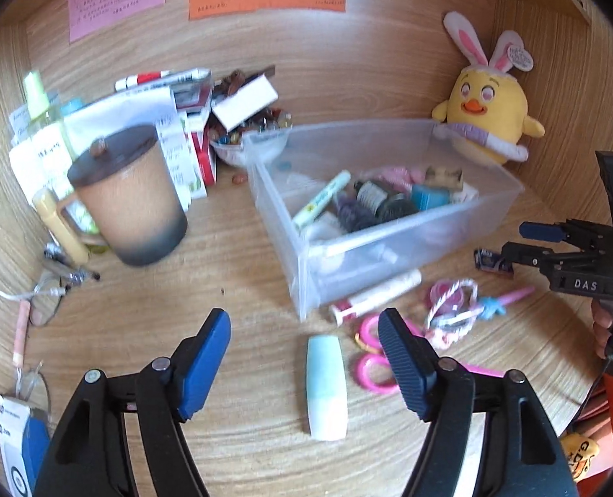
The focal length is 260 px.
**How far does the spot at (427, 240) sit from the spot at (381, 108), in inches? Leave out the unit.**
11.9

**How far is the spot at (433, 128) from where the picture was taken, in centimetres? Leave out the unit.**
29.3

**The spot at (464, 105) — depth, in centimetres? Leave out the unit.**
30.7

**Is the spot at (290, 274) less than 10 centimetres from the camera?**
No

